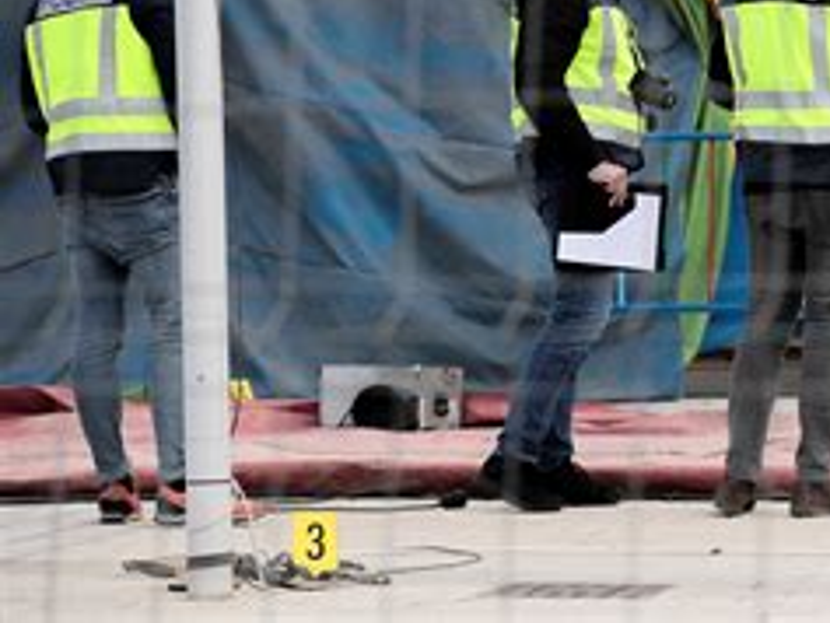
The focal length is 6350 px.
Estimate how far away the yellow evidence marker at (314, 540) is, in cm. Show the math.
Edge pixels: (314, 510), (314, 578)
True size across the line of sight ≈ 13.0 cm
Size in pixels = 578 − 510 = 68 px
Depth = focal length × true size / size in pixels = 6350 × 13.0 / 68 = 1214.0 cm
